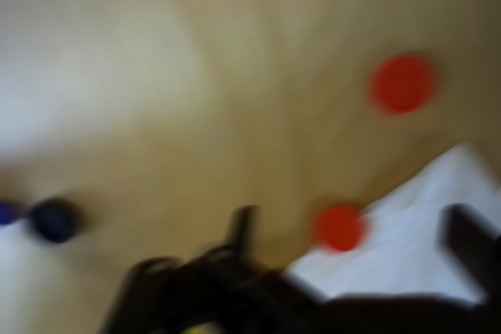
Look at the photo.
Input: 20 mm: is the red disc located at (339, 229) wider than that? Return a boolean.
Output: True
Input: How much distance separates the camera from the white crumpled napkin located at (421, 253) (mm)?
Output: 237 mm.
